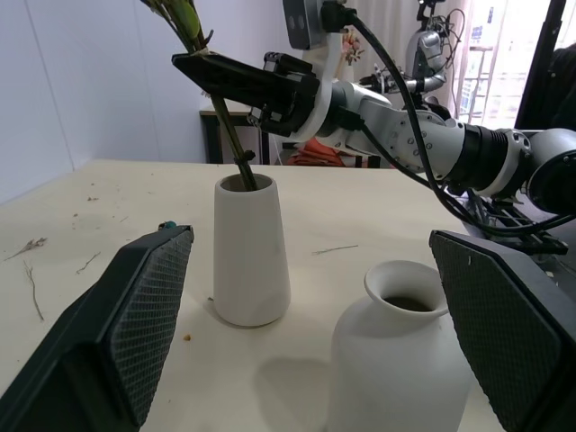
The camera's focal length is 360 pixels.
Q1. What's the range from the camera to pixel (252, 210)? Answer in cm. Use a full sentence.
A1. The camera is separated from pixel (252, 210) by 29.7 cm.

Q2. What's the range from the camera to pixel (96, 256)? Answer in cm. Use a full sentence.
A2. The camera is separated from pixel (96, 256) by 48.7 cm.

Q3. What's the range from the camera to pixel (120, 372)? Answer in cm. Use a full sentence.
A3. The camera is separated from pixel (120, 372) by 6.1 cm.

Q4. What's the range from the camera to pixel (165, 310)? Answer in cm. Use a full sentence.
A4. The camera is separated from pixel (165, 310) by 8.0 cm.

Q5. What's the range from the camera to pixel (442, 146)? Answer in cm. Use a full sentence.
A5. The camera is separated from pixel (442, 146) by 31.5 cm.

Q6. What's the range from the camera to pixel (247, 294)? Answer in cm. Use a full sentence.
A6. The camera is separated from pixel (247, 294) by 33.2 cm.

